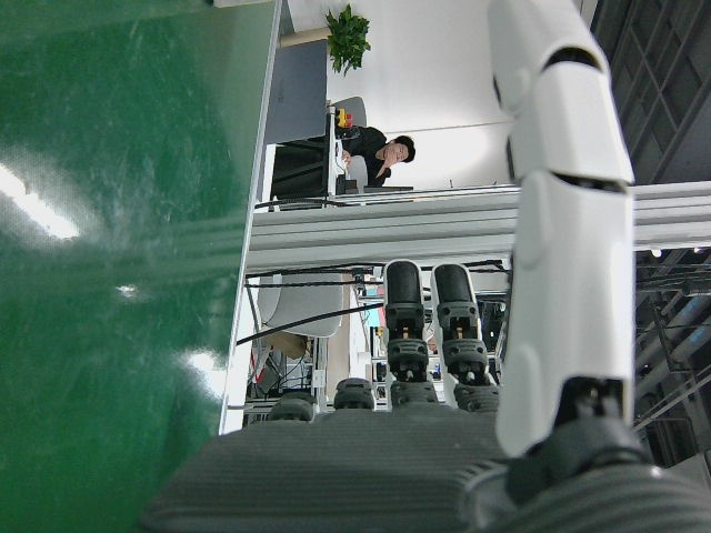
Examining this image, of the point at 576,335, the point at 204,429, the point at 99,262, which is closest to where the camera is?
the point at 576,335

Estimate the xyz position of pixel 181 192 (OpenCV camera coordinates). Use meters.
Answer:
(-0.084, -0.037, 0.247)

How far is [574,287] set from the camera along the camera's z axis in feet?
0.304

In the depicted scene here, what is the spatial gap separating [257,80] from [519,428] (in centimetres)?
36.5

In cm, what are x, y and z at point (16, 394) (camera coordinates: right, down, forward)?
(-9.0, 3.3, 13.5)

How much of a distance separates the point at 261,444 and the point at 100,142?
131mm

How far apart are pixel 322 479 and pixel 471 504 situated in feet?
0.090

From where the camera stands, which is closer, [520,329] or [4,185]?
[520,329]

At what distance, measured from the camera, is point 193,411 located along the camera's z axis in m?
0.247

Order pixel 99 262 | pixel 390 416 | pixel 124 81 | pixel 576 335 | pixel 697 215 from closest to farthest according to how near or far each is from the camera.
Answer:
pixel 576 335 → pixel 390 416 → pixel 99 262 → pixel 124 81 → pixel 697 215

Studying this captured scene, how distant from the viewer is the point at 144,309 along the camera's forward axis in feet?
0.677

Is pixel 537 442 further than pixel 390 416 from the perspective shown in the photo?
No

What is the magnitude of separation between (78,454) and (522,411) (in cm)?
13.7

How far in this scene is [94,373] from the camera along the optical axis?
170mm

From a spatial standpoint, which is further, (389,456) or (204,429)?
(204,429)

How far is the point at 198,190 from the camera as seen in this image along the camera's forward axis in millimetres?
267

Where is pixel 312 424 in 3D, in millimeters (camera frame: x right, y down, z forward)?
(-10, 36, 120)

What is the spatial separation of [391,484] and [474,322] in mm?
144

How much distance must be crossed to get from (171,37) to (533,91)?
0.202 meters

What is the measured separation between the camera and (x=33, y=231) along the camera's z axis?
0.479ft

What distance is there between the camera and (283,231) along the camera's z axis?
0.524m

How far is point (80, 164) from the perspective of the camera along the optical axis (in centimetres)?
17.0

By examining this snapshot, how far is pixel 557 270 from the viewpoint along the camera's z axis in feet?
0.311
